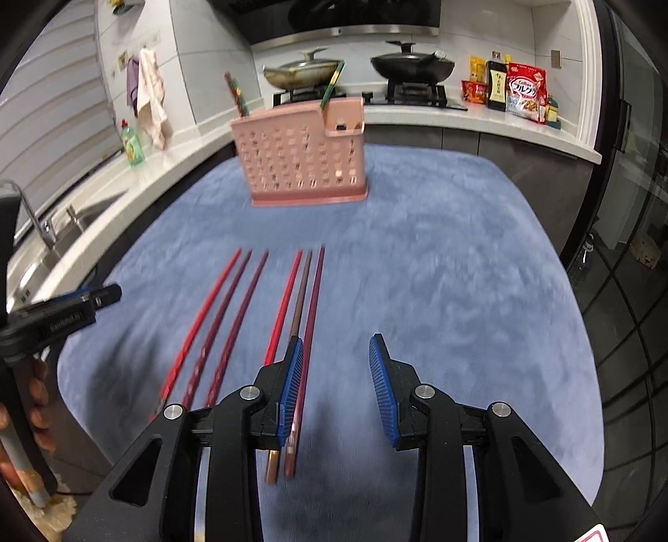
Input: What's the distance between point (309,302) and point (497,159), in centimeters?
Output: Looks like 77.8cm.
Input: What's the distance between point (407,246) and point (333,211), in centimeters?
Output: Looks like 12.2cm.
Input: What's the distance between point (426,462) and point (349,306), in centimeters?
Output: Looks like 19.2cm.
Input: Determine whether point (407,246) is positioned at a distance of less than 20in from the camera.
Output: yep
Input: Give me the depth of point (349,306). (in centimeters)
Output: Roughly 24.0cm from the viewpoint.
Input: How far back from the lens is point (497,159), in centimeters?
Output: About 63.8cm.
